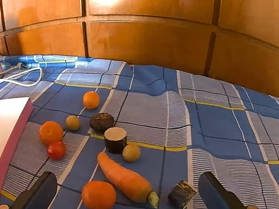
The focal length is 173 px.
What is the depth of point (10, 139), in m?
0.24
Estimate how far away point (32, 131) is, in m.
0.29
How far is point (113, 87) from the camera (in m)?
0.41
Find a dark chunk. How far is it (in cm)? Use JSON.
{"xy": [182, 194], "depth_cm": 17.7}
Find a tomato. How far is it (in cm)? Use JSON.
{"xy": [56, 150], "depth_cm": 24.0}
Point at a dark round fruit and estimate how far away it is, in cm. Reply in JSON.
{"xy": [102, 121], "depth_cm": 29.5}
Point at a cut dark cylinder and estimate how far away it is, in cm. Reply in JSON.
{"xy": [115, 139], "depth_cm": 25.4}
